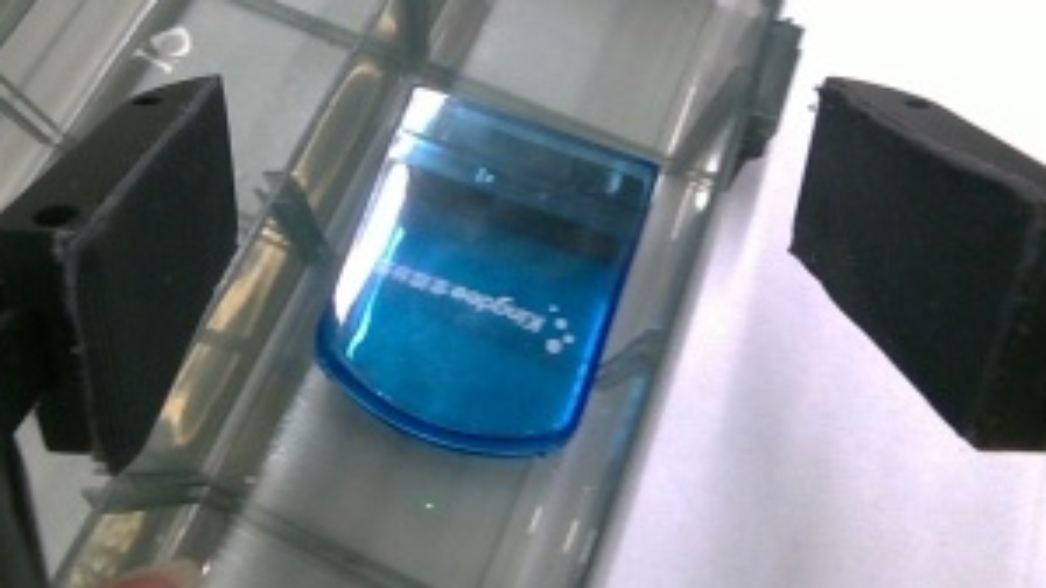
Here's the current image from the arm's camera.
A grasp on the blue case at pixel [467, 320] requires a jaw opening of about 5.0 cm.
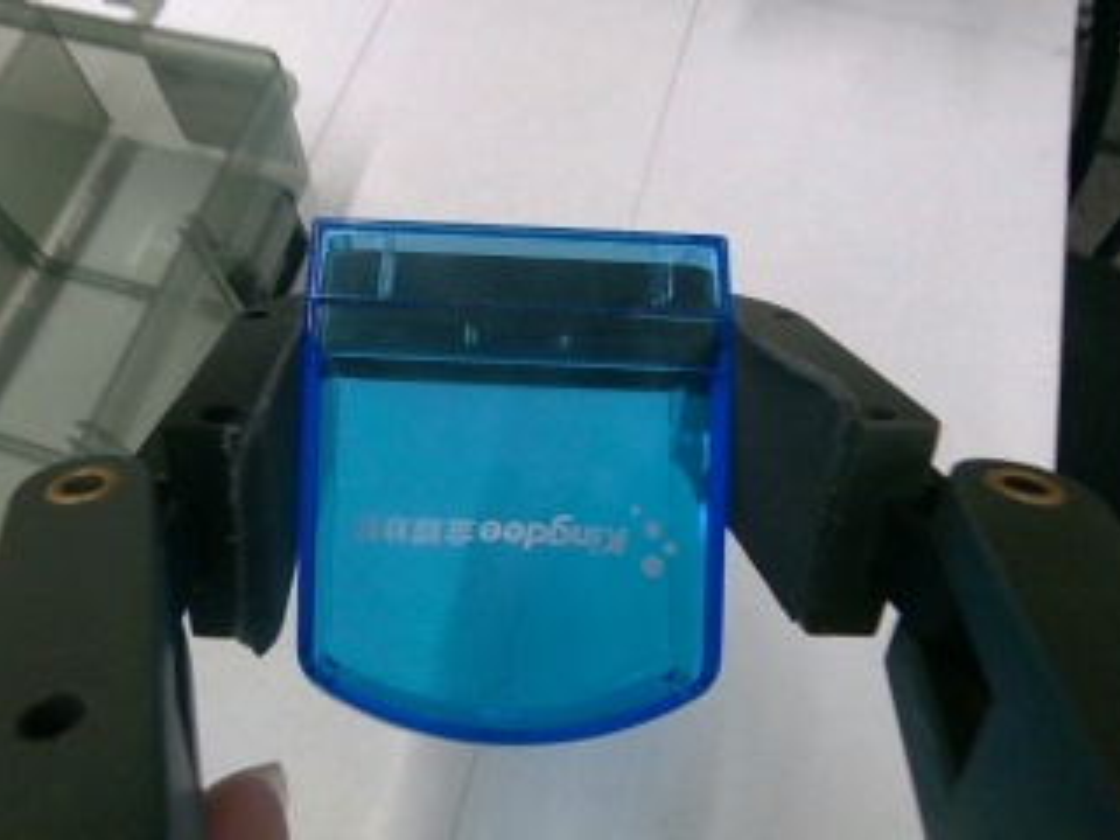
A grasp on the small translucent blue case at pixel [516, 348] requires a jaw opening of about 5.3 cm.
